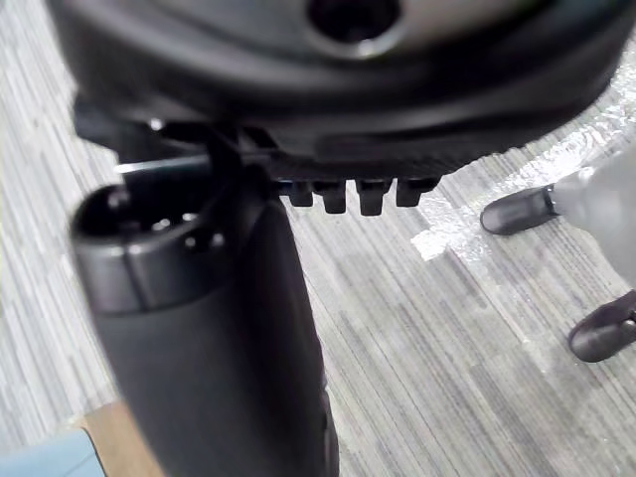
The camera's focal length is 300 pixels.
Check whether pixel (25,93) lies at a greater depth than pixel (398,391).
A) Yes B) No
A
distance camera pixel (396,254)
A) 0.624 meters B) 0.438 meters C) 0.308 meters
A
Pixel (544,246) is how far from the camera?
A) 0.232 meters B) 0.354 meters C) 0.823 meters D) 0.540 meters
D
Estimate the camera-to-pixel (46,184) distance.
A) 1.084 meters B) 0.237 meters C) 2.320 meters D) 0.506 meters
A
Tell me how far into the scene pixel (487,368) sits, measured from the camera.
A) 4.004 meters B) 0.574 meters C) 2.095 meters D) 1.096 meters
B
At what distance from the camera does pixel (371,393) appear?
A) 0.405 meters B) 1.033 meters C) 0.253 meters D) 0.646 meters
D
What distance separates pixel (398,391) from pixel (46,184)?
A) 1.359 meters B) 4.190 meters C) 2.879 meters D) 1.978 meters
A
